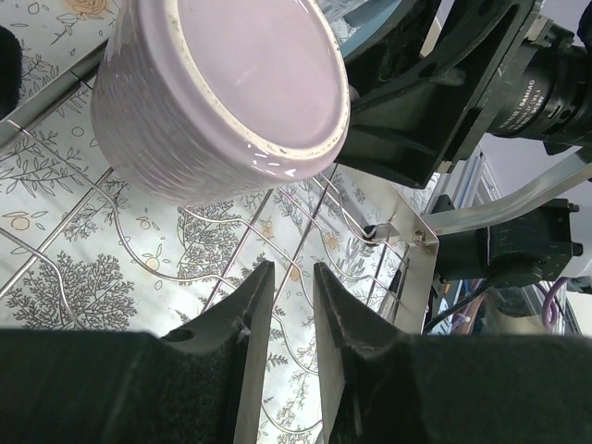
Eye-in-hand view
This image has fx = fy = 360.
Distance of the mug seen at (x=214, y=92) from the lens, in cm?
11.8 centimetres

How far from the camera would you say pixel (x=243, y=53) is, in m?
0.132 metres

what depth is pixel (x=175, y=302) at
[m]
0.235 metres

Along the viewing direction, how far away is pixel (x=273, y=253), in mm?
297 millimetres

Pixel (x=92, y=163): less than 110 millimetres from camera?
No

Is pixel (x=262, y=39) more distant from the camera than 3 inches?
Yes

